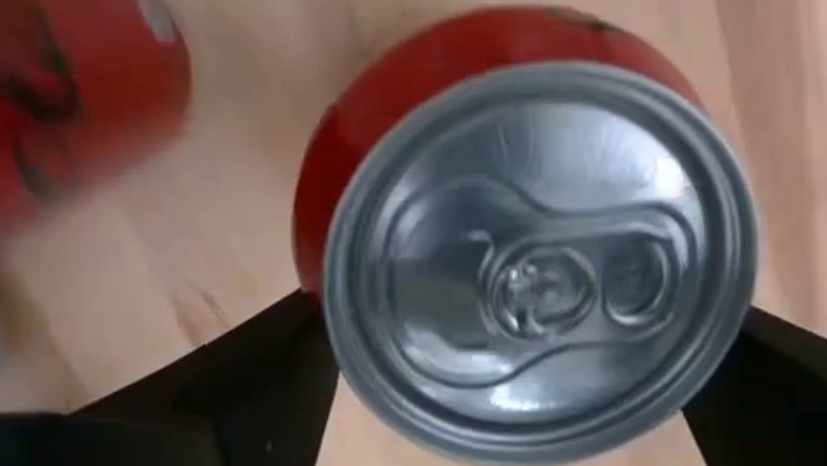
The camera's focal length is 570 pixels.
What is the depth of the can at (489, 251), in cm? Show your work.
Physical size ~ 5.7 cm
Edges: (329, 325), (725, 143)
Size in pixels = sqrt((725 - 329)**2 + (325 - 143)**2) = 436 px
Distance from the camera = focal length * physical size / size in pixels = 570 * 5.7 / 436 = 7.5 cm
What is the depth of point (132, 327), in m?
0.197
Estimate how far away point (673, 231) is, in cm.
7.6
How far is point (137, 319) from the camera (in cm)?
19.6
